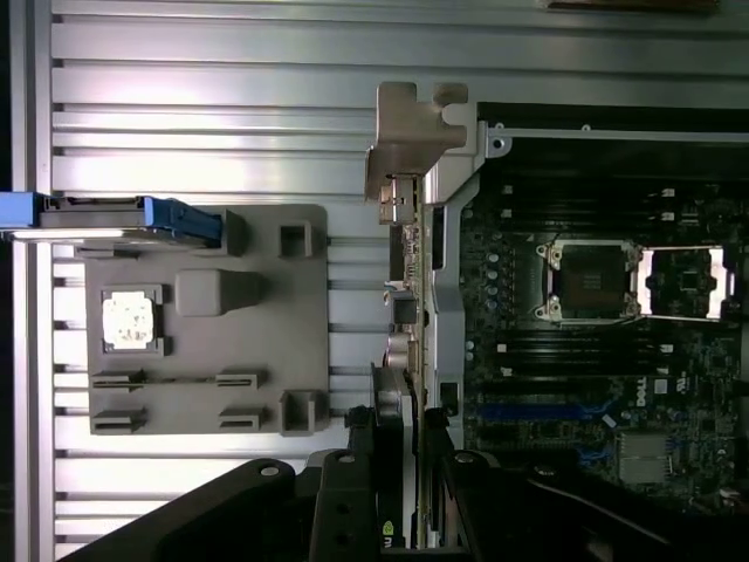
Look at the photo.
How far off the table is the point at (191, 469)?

0.0 centimeters

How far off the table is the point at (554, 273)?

2.3 centimeters

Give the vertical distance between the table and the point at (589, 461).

2.2 centimeters

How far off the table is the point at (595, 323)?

2.1 centimeters

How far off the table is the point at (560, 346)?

2.2 centimeters

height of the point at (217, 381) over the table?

3.0 centimeters

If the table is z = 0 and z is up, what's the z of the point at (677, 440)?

1.9 centimeters

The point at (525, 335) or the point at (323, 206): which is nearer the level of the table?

The point at (323, 206)

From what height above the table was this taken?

42.9 centimeters

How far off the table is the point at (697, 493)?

1.8 centimeters

